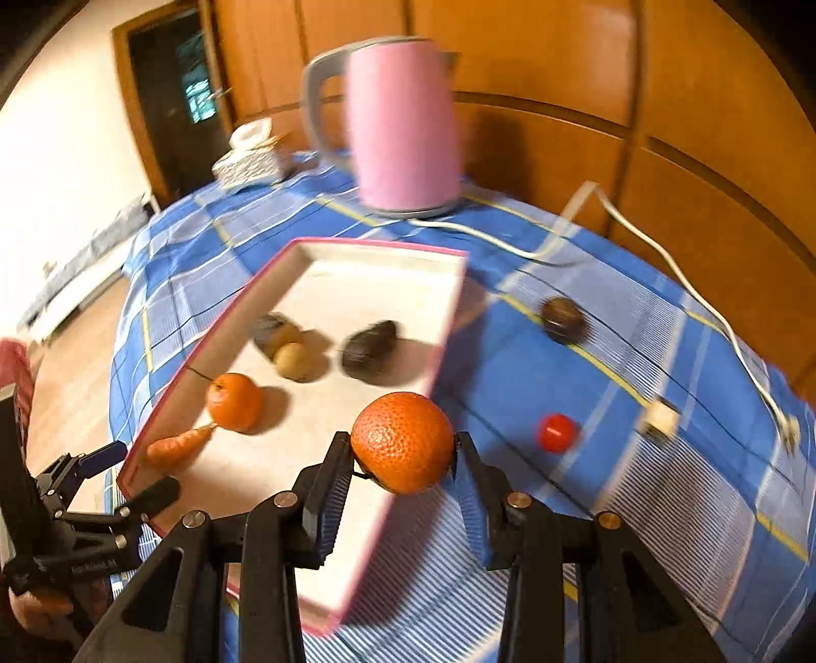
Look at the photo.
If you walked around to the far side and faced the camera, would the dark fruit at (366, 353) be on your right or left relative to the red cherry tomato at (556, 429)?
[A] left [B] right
[B]

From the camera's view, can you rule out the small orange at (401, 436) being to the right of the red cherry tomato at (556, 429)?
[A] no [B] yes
[B]

